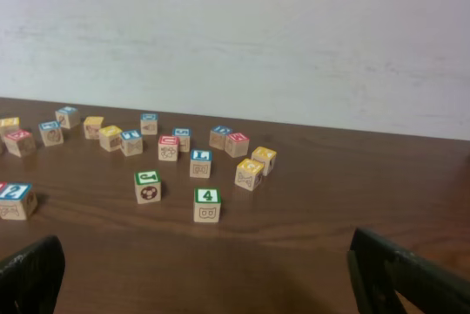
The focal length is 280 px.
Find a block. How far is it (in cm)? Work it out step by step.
Pixel: (206, 195)
Endpoints: (207, 188), (207, 221)
Span in the image = 221 - 188 = 33 px
True span ≈ 4.0 cm
Distance = focal length * true span / span in the image = 280 * 4.0 / 33 = 33.9 cm
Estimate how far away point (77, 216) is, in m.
0.337
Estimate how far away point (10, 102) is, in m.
0.621
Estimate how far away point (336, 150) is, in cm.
52.6
